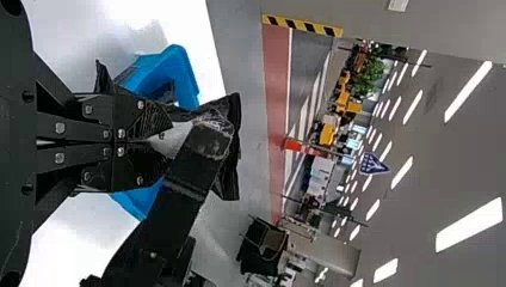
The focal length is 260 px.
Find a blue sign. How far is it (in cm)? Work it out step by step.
Position in the image: (372, 166)
Opposite edges: (361, 163), (383, 163)
Size in the image = 383 - 361 = 22 px
Actual size ≈ 36.8 cm
Distance = focal length * actual size / size in the image = 260 * 36.8 / 22 = 434.9 cm
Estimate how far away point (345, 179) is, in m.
9.558
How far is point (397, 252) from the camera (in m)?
4.488
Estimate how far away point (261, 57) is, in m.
2.974
